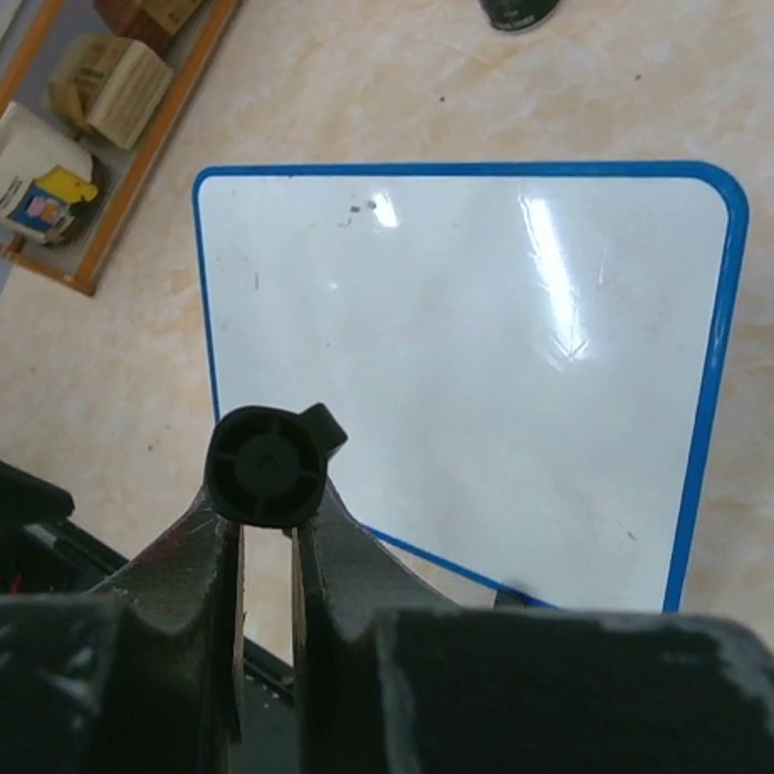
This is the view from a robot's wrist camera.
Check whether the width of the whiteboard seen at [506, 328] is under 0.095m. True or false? false
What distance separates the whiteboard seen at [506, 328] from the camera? Around 0.293m.
